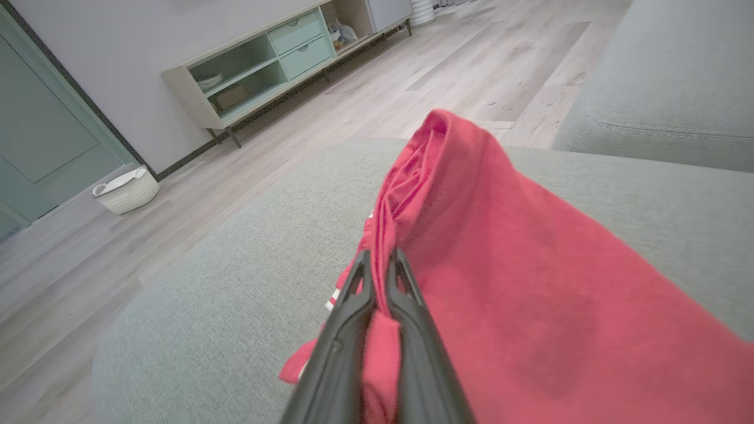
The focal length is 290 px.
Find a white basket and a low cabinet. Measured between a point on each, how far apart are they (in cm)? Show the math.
White basket: pixel (126, 189), depth ≈ 161.4 cm
Low cabinet: pixel (265, 65), depth ≈ 179.4 cm
Difference across the image ≈ 108.3 cm
Depth difference = 179.4 - 161.4 = 18.0 cm
Straight-line distance = √(difference across the image² + depth difference²) = √(108.3² + 18.0²) = 109.8 cm
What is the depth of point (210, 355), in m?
0.244
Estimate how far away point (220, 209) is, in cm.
128.7
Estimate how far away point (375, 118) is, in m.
1.491
